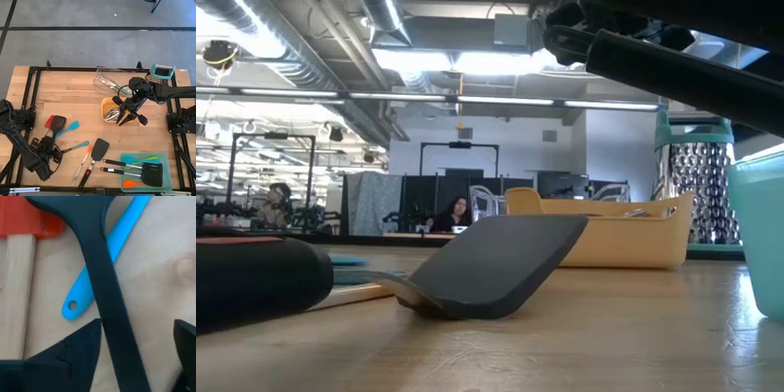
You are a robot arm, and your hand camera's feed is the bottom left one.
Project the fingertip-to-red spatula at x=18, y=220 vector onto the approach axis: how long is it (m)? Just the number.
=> 0.052
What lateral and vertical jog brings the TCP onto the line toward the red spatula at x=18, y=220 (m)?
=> 0.091 left, 0.064 up
